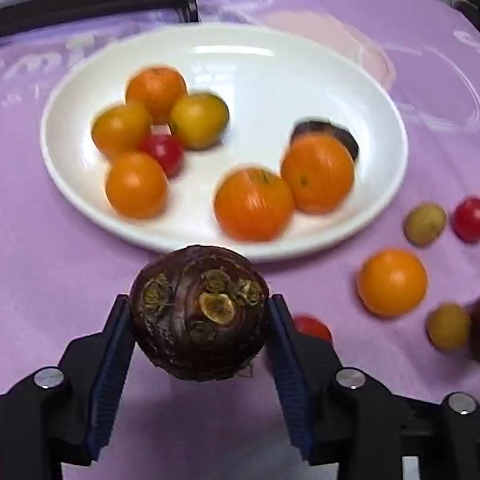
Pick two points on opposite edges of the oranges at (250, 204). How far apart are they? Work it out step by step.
Actual size ≈ 4.4 cm
Endpoints: (213, 206), (295, 202)
Size in pixels = sqrt((295 - 213)^2 + (206 - 202)^2) = 82 px
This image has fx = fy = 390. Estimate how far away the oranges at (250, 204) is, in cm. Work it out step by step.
Depth = focal length * actual size / size in pixels = 390 * 4.4 / 82 = 20.9 cm
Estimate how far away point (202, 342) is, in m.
0.101
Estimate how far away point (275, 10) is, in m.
0.403
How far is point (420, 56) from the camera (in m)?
0.351
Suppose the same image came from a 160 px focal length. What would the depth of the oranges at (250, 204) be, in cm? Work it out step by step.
Depth = focal length * actual size / size in pixels = 160 * 4.4 / 82 = 8.6 cm
